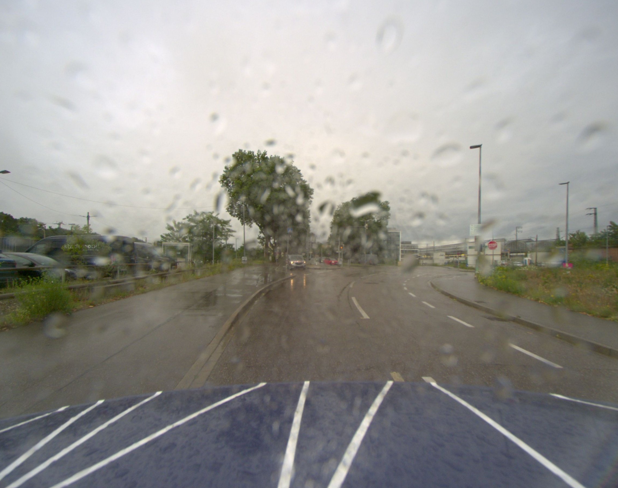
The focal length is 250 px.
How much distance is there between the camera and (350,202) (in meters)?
76.3

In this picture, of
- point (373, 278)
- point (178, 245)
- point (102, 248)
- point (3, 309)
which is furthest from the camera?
point (178, 245)

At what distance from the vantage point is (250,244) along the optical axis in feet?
253

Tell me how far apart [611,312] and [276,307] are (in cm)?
890

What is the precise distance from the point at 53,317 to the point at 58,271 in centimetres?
528

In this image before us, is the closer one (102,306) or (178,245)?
(102,306)

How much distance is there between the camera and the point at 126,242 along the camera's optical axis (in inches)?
534

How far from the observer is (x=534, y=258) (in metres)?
62.5

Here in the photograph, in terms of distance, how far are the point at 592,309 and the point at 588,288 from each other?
10.3 ft

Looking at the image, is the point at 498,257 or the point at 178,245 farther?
the point at 498,257

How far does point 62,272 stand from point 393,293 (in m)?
13.1

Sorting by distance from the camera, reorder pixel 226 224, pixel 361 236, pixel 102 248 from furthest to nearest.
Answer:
pixel 361 236, pixel 226 224, pixel 102 248

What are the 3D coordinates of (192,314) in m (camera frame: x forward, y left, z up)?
(6.41, 3.09, -1.86)

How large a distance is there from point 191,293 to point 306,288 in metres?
5.27

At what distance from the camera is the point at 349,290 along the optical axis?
11.4 meters

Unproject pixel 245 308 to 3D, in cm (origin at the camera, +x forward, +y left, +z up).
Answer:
(716, 187, -190)

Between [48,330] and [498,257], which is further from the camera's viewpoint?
[498,257]

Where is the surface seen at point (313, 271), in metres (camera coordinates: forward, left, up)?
(26.22, -0.51, -2.90)

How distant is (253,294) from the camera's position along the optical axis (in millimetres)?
9598

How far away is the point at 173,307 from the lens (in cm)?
699

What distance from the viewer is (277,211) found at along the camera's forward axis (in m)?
46.1

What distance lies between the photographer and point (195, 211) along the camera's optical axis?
89.5 ft

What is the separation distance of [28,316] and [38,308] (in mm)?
202
